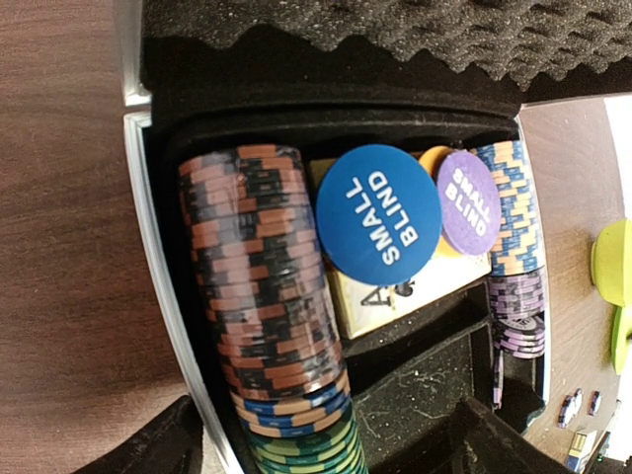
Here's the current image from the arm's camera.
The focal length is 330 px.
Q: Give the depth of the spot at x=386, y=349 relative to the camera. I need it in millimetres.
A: 137 millimeters
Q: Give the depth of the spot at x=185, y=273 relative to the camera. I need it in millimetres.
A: 90 millimeters
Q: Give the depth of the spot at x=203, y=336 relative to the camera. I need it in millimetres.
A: 91 millimeters
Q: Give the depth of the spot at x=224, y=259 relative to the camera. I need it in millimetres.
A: 78 millimeters
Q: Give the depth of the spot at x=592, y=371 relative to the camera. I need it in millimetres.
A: 336 millimeters
